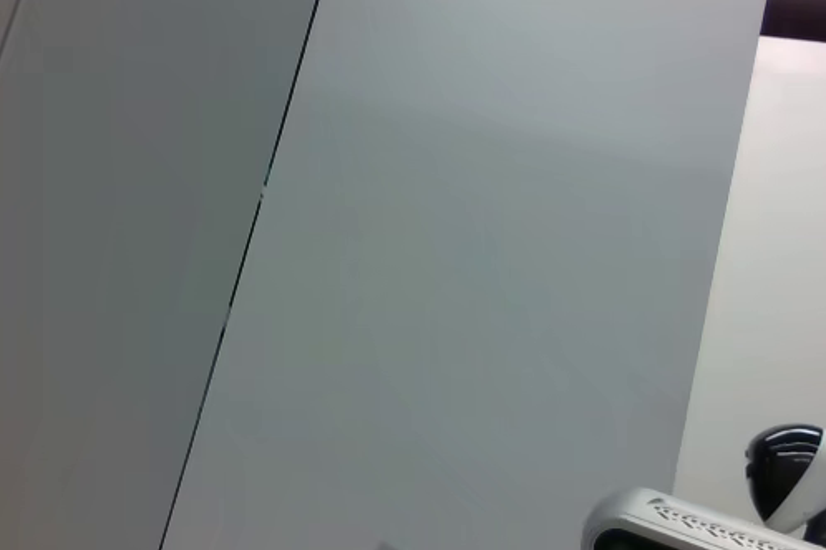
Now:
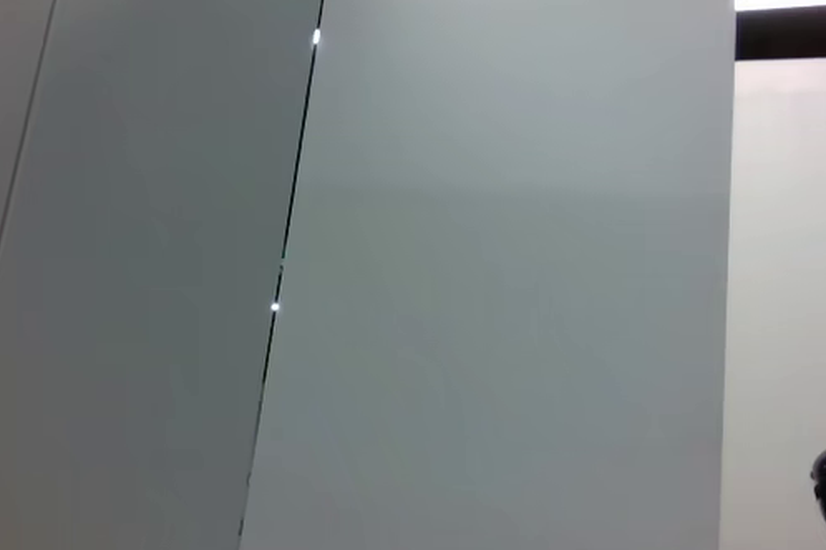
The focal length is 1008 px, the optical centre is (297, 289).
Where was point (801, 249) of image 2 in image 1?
[772, 232]
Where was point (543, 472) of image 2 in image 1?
[503, 423]
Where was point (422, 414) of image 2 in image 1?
[389, 350]
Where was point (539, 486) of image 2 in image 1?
[497, 436]
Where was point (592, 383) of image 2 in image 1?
[566, 340]
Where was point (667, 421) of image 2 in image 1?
[635, 387]
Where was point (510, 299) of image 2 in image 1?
[494, 244]
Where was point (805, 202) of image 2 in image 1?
[783, 186]
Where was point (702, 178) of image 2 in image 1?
[708, 145]
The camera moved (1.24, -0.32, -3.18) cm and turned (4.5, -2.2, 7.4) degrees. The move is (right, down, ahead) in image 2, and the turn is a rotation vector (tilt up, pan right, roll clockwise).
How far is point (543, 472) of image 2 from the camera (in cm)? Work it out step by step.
Same point in image 1: (503, 423)
Lens distortion: small
Without the rotation = (503, 423) rotated by (-4.5, 2.2, -7.4) degrees = (568, 475)
Parallax in x = 568 − 543 = 25 px
Pixels from centre = 568 − 297 = 271 px
Depth = (focal length × move right − pixels from centre × move ahead) / parallax = (1008 × 1.24 − 271 × (-3.18)) / 25 = (1249.92 − (-861.78)) / 25 = 2111.7 / 25 = 84.5 cm
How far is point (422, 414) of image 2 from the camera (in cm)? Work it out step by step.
Same point in image 1: (389, 350)
Lens distortion: small
Without the rotation = (389, 350) rotated by (-4.5, 2.2, -7.4) degrees = (441, 415)
Parallax in x = 441 − 422 = 19 px
Pixels from centre = 441 − 297 = 144 px
Depth = (focal length × move right − pixels from centre × move ahead) / parallax = (1008 × 1.24 − 144 × (-3.18)) / 19 = (1249.92 − (-457.92)) / 19 = 1707.84 / 19 = 89.9 cm
